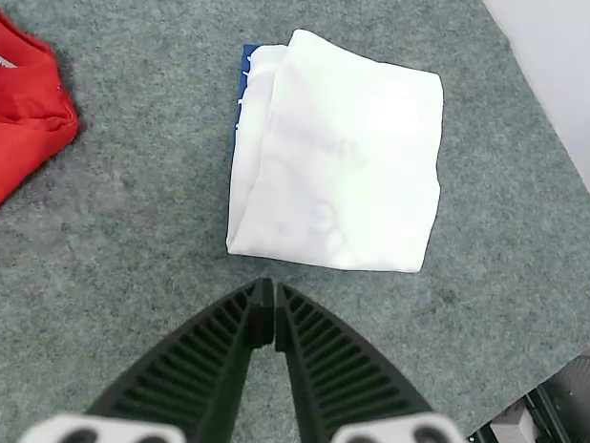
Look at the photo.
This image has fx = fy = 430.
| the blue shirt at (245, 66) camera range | 34.5 cm |
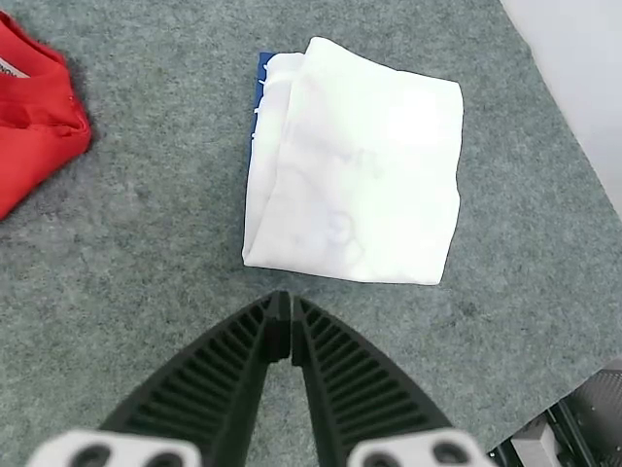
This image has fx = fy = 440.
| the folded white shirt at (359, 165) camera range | 30.2 cm |
